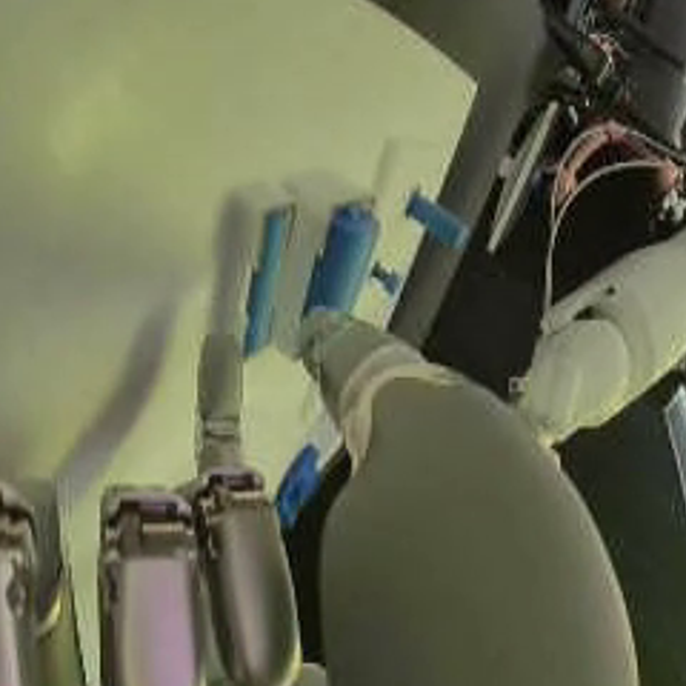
depth of pixel column 530, row 141
Pixel column 530, row 141 sits about 1481 mm away.
depth of pixel column 170, row 350
Pixel column 170, row 350 sits about 131 mm away.
depth of pixel column 278, row 72
Pixel column 278, row 72 sits about 119 mm away.
depth of pixel column 398, row 50
Pixel column 398, row 50 sits about 179 mm away.
depth of pixel column 155, row 375
Pixel column 155, row 375 sits about 128 mm away.
